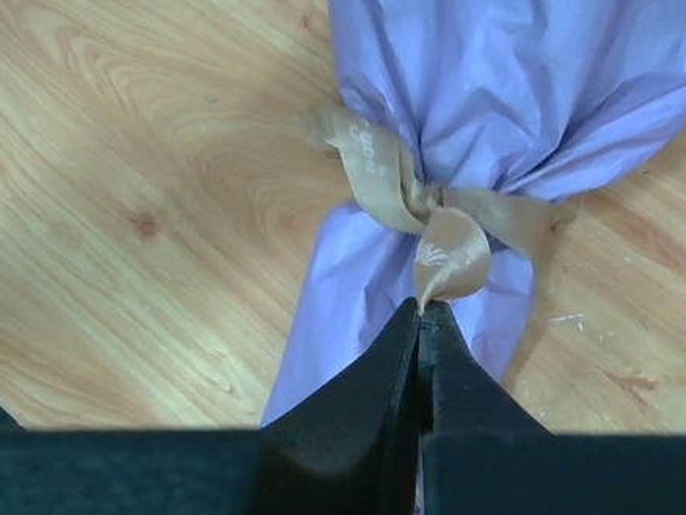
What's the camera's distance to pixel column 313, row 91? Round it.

37 centimeters.

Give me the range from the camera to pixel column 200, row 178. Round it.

38 centimeters.

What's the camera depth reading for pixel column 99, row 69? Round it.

40 centimeters.

